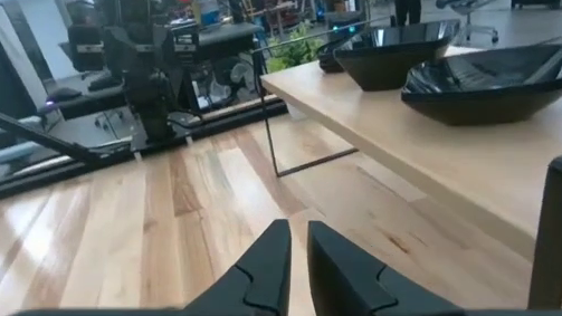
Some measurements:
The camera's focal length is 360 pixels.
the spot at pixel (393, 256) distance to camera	13.3 in
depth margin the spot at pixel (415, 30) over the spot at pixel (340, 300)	10.3 in
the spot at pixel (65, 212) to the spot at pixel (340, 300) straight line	23.2 in
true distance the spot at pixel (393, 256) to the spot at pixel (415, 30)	8.2 in
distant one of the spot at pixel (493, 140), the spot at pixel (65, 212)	The spot at pixel (65, 212)
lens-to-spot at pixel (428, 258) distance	12.9 in
